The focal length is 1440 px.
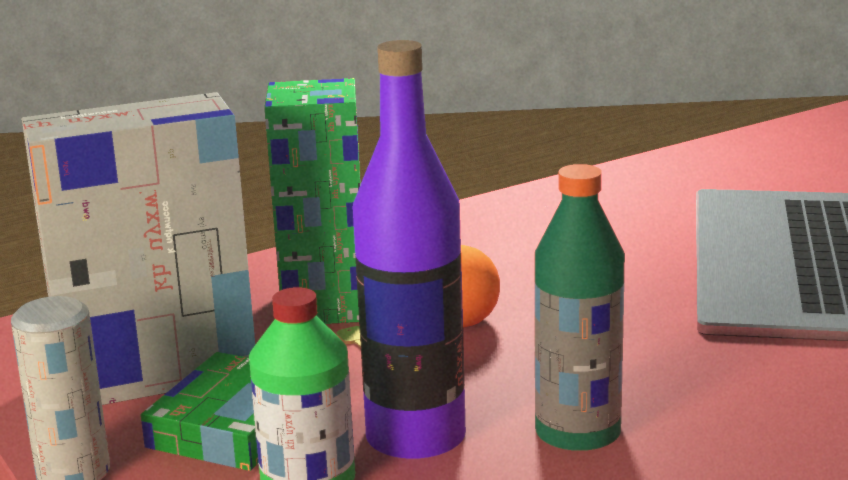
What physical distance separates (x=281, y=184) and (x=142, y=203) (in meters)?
0.152

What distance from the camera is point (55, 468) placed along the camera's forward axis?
1.019 meters

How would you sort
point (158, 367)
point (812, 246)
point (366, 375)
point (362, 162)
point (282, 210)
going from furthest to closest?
point (362, 162) > point (812, 246) > point (282, 210) > point (158, 367) > point (366, 375)

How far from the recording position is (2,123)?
14.261ft

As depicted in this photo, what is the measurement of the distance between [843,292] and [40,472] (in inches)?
27.34

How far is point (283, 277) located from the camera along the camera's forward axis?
4.095 feet

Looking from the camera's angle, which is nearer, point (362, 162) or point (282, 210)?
point (282, 210)

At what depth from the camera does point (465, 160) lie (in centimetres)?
399.0

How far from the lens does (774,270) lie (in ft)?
4.302

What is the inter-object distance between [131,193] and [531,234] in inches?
18.92

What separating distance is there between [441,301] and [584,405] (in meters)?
0.132

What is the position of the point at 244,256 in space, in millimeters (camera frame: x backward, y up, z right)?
(-1140, -13, -142)

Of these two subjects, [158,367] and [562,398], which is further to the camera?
[158,367]

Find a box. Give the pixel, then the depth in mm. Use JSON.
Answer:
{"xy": [207, 415], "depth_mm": 1065}

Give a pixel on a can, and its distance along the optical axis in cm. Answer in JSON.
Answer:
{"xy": [61, 389], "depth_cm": 99.5}

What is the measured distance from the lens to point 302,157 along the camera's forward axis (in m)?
1.207

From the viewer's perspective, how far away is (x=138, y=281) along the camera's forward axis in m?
1.118

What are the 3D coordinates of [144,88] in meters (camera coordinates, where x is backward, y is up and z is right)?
(-4.322, 0.455, -0.839)

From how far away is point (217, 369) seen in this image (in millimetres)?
1132
